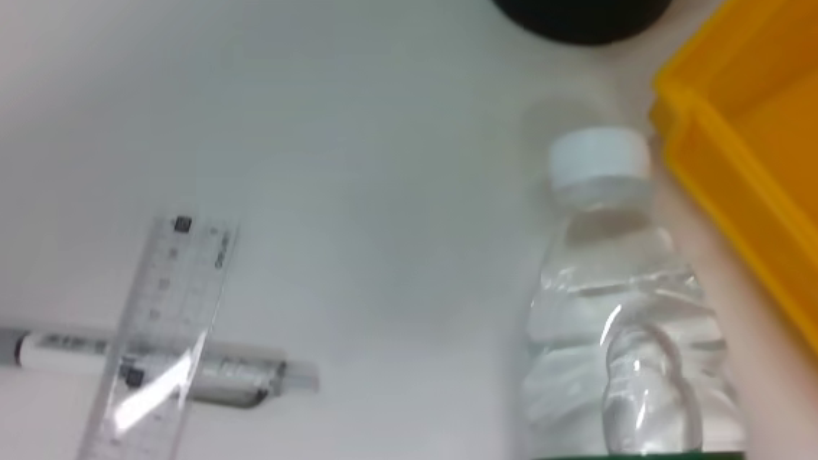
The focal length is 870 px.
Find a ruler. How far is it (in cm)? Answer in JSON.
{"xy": [172, 304], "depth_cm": 29.3}
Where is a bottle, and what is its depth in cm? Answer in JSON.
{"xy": [626, 384], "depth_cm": 24.7}
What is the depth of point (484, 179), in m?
0.31
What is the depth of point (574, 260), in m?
0.27
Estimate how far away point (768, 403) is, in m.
0.28
